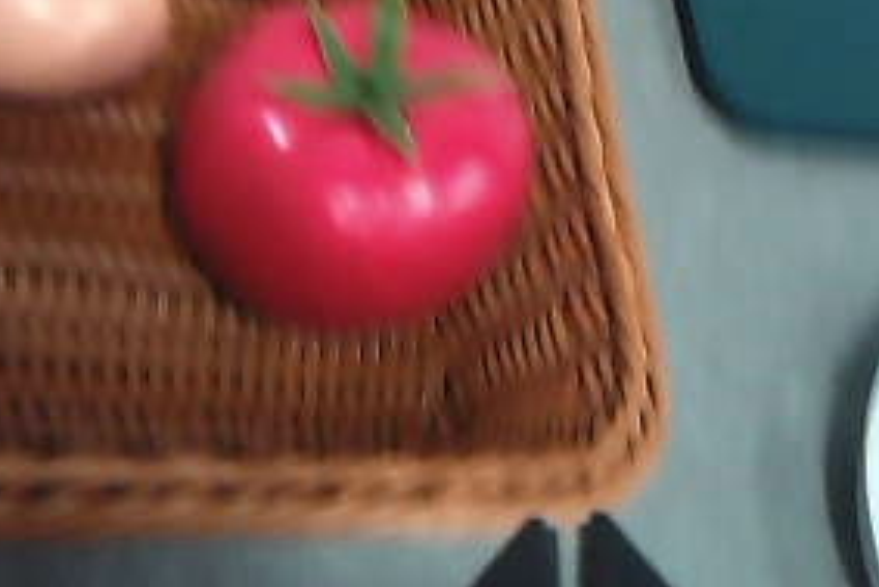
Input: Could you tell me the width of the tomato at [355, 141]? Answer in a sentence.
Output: A gripper closing on the tomato at [355, 141] needs an opening of about 81 mm.
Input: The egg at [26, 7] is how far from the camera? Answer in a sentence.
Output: The camera sees the egg at [26, 7] at a depth of 328 mm.
